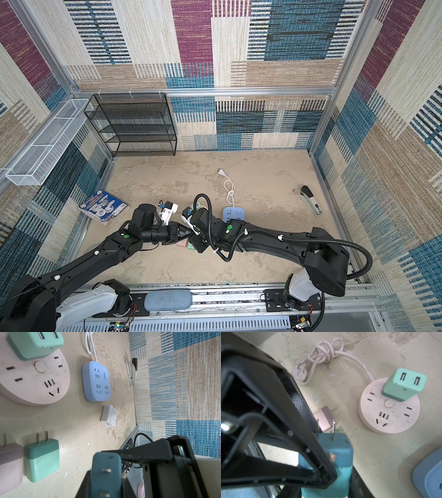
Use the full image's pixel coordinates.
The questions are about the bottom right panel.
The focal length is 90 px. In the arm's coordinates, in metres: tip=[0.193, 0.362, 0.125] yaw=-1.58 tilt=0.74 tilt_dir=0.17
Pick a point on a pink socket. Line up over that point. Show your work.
Pink socket: pixel (395, 420)
Where the gripper would land: (332, 454)
Offset right in the image: about 0.116 m
Offset up in the image: about 0.057 m
Image right, in the arm's axes = (cos(yaw), sin(yaw)) = (cos(-1.58), sin(-1.58)) = (-0.009, -1.000)
Image up, in the arm's axes = (-sin(yaw), cos(yaw)) = (1.000, -0.009)
Move = offset right * image right + offset up * image up = 0.116 * (-0.009, -1.000) + 0.057 * (1.000, -0.009) = (0.056, -0.117) m
Target = tip + move = (0.193, 0.362) + (0.056, -0.117) = (0.249, 0.245) m
Distance to move = sqrt(0.056^2 + (-0.117)^2) = 0.130 m
Lined up before moving (within 0.02 m)? 0.130 >= 0.02, so no
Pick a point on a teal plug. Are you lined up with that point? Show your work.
Teal plug: pixel (337, 447)
Where the gripper would land: (332, 454)
Offset right in the image: about 0.015 m
Offset up in the image: about 0.021 m
Image right, in the arm's axes = (cos(yaw), sin(yaw)) = (cos(-1.58), sin(-1.58)) = (-0.009, -1.000)
Image up, in the arm's axes = (-sin(yaw), cos(yaw)) = (1.000, -0.009)
Move = offset right * image right + offset up * image up = 0.015 * (-0.009, -1.000) + 0.021 * (1.000, -0.009) = (0.021, -0.015) m
Target = tip + move = (0.193, 0.362) + (0.021, -0.015) = (0.214, 0.347) m
Distance to move = sqrt(0.021^2 + (-0.015)^2) = 0.026 m
Lined up (within 0.02 m)? 0.026 >= 0.02, so no
